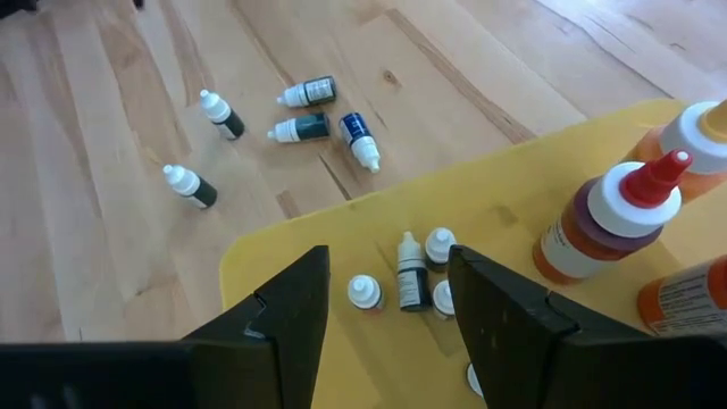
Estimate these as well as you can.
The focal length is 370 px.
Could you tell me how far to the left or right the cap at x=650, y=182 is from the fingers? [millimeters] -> right: 92 millimeters
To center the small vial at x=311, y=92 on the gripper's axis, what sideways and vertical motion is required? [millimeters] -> left: 50 millimeters, up: 34 millimeters
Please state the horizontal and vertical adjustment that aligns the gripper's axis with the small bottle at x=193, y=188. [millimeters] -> left: 129 millimeters, down: 27 millimeters
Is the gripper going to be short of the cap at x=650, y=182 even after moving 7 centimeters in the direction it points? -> no
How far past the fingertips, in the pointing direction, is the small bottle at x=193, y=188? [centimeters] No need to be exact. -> about 15 centimeters
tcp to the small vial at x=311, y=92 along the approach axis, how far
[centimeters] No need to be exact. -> about 21 centimeters
